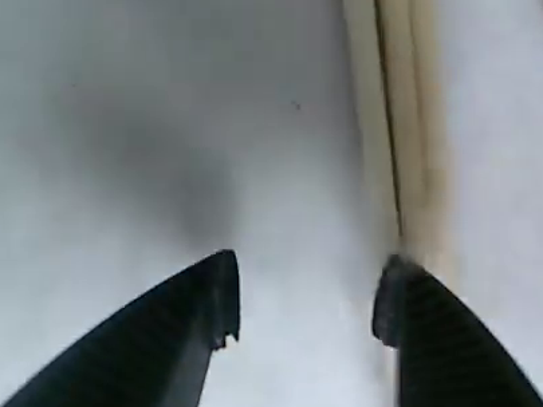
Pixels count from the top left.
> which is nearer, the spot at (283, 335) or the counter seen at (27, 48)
counter seen at (27, 48)
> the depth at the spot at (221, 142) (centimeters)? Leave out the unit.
13.3
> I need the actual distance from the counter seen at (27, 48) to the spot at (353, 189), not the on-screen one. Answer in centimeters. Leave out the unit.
7.6
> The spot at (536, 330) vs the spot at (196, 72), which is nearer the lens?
spot at (196, 72)
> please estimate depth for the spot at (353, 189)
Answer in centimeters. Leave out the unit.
13.9
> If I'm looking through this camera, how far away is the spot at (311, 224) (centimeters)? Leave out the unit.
14.1
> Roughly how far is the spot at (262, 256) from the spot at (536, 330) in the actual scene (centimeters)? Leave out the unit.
7.2
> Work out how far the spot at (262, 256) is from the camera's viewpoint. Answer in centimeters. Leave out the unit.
14.2
